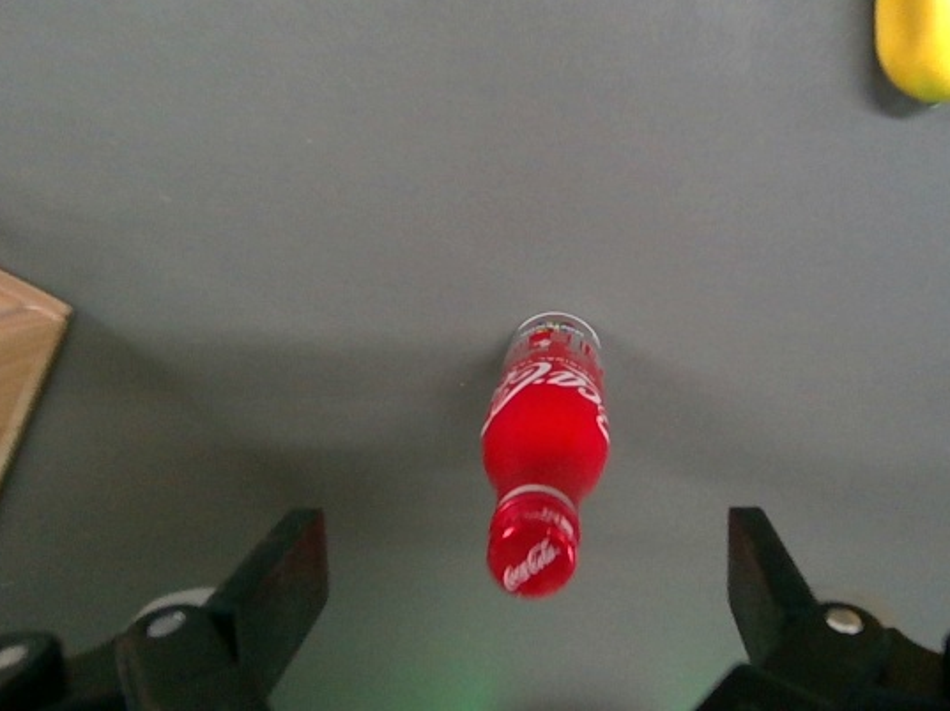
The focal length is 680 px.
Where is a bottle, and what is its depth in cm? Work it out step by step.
Position in the image: (547, 423)
Edge pixels: (483, 455), (605, 455)
Size in pixels = 605 − 483 = 122 px
True size ≈ 4.2 cm
Distance = focal length × true size / size in pixels = 680 × 4.2 / 122 = 23.4 cm
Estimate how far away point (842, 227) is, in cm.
35.9
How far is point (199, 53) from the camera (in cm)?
33.6
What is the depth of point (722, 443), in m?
0.389
